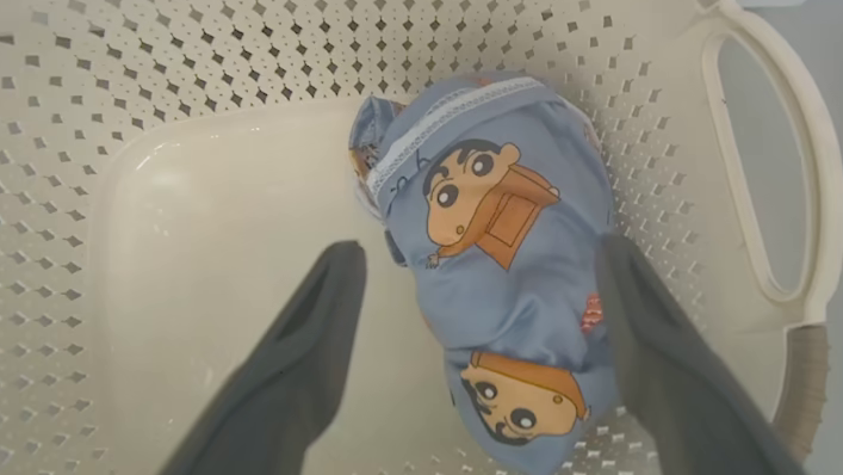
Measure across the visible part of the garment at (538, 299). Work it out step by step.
True size ≈ 13.7 cm
Endpoints: (440, 82), (593, 421)
Size in pixels = √((593 - 440)² + (421 - 82)²) = 372 px
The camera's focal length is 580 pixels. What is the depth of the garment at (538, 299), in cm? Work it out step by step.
Distance = focal length × true size / size in pixels = 580 × 13.7 / 372 = 21.4 cm
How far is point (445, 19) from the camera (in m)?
0.265
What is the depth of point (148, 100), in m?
0.264
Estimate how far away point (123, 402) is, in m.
0.248
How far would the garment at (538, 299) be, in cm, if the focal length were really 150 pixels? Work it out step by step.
Distance = focal length × true size / size in pixels = 150 × 13.7 / 372 = 5.5 cm
